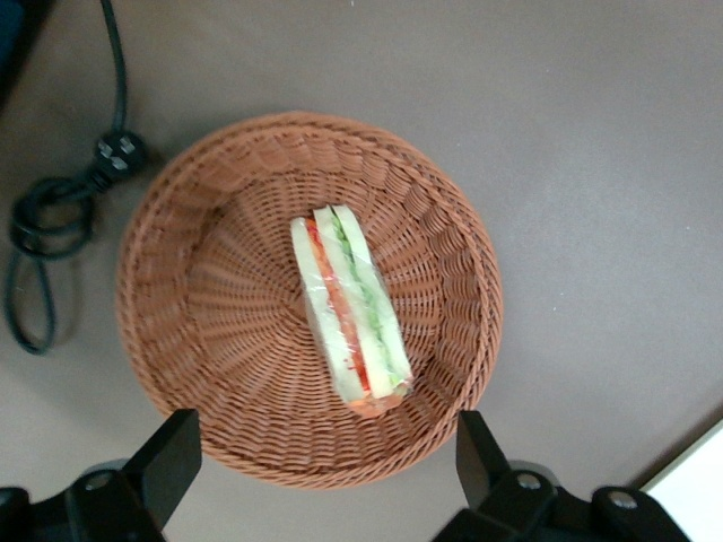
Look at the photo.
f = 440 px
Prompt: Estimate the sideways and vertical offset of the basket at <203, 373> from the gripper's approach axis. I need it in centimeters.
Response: 12.7 left and 6.8 down

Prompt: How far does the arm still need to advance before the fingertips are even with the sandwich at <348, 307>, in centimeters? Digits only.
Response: 12.6

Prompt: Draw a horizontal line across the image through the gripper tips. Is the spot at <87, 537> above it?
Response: no

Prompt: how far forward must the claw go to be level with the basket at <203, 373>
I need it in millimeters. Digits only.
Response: 211

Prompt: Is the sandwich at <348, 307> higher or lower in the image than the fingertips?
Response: higher

